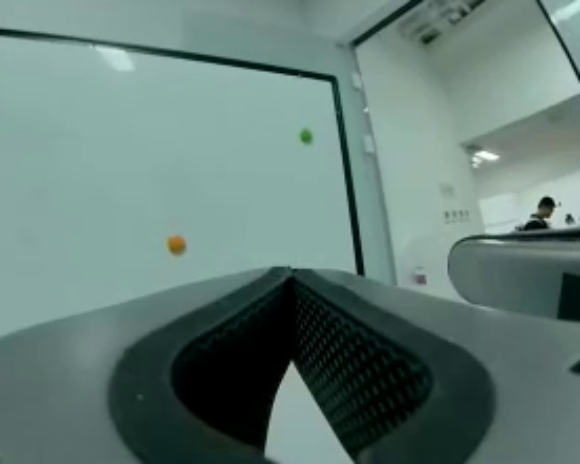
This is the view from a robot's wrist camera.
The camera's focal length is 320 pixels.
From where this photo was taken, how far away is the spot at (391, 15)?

Approximately 135.2 cm

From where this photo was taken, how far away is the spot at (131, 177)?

Approximately 51.3 cm

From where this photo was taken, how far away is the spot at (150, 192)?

Approximately 52.5 cm

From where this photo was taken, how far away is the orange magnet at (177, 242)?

Approximately 53.8 cm

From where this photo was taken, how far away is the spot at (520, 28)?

Approximately 188.5 cm

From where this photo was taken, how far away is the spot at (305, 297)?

Approximately 10.8 cm

